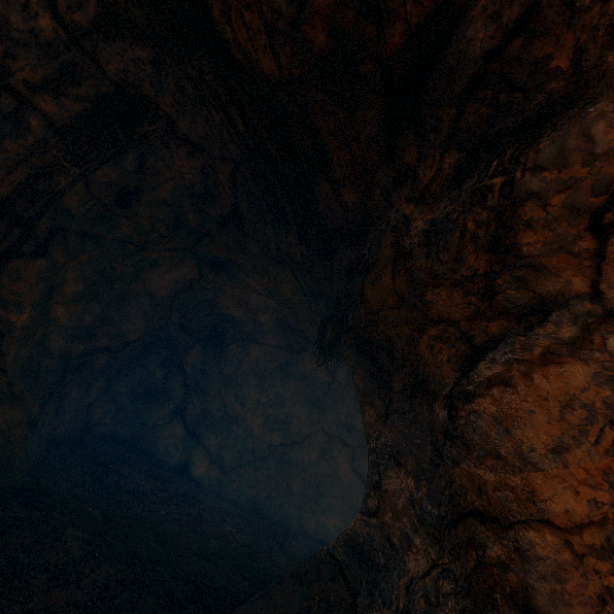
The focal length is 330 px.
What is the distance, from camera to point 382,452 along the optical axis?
4.20 metres

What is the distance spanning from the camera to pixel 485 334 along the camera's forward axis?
2.45m

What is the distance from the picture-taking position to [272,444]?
9270 mm

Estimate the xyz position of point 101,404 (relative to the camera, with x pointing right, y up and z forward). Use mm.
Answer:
(-5306, -2514, 8410)

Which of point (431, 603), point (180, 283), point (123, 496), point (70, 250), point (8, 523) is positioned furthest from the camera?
point (180, 283)

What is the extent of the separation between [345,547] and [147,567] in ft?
7.51

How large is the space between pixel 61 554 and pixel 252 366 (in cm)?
655

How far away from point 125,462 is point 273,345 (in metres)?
4.48

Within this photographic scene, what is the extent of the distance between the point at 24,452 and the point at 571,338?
602cm

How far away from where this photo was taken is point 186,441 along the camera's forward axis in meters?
9.16

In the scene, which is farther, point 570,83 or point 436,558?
point 436,558

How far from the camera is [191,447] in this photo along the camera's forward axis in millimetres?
9091

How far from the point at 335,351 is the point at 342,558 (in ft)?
9.98

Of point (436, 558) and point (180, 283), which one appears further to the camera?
point (180, 283)

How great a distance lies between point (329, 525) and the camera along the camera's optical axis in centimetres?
842

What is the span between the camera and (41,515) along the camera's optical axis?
363 cm

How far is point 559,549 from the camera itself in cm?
159

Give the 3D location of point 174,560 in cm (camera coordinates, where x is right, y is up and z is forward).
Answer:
(-165, -317, 403)

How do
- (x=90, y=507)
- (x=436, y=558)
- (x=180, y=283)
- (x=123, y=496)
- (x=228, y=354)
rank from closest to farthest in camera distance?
1. (x=436, y=558)
2. (x=90, y=507)
3. (x=123, y=496)
4. (x=180, y=283)
5. (x=228, y=354)

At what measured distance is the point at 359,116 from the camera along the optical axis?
3127 mm

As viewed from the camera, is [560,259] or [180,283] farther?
[180,283]

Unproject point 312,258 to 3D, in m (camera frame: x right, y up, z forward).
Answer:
(0.10, 0.89, 6.04)

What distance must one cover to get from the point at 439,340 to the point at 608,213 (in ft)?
4.29
